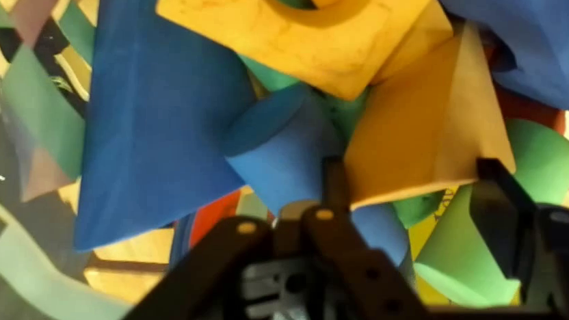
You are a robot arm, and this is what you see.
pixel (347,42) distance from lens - 166 mm
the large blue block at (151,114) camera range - 175 mm
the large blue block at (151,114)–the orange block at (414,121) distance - 89 mm
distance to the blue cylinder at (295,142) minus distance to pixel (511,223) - 36 mm
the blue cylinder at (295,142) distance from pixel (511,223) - 72 mm
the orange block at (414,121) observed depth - 161 mm
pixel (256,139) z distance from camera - 171 mm
